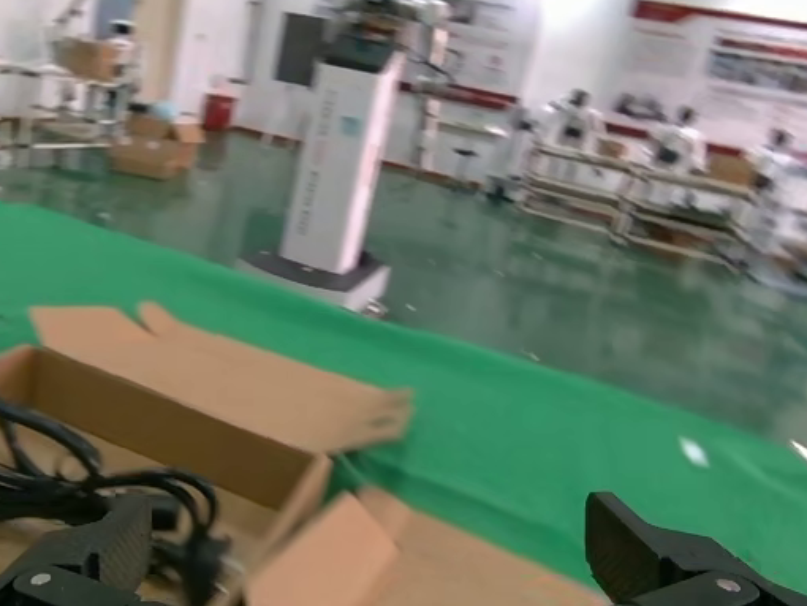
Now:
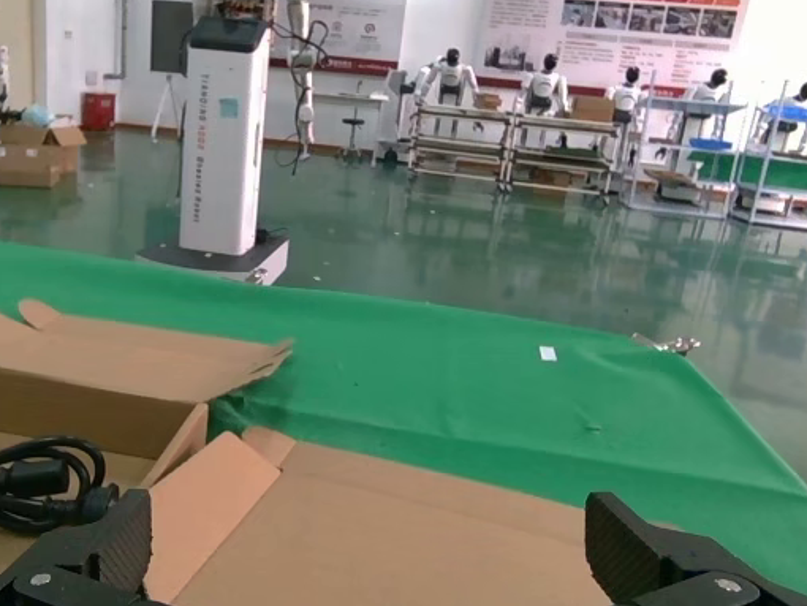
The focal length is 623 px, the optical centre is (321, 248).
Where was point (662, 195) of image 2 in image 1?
[799, 273]
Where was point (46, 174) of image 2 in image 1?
[162, 167]
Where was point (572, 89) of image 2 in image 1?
[709, 147]
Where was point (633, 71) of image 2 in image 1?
[780, 135]
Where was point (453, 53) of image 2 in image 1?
[581, 94]
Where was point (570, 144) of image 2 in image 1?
[697, 205]
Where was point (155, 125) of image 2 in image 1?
[270, 133]
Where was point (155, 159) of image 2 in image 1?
[265, 165]
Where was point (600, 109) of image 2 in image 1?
[736, 171]
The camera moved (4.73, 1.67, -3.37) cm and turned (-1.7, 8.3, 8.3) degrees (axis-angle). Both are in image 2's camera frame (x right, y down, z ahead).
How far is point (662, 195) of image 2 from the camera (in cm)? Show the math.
Match in image 1: (799, 273)
Lens distortion: small
Without the rotation = (799, 273) rotated by (1.7, -8.3, -8.3) degrees = (667, 196)
Parallax in x = 667 - 662 = 5 px, too small to triangulate
Depth ≈ 579.5 cm
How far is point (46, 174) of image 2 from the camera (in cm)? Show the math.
Match in image 1: (162, 167)
Lens distortion: small
Without the rotation = (162, 167) rotated by (1.7, -8.3, -8.3) degrees = (49, 175)
Parallax in x = 49 - 46 = 3 px, too small to triangulate
Depth ≈ 475.2 cm
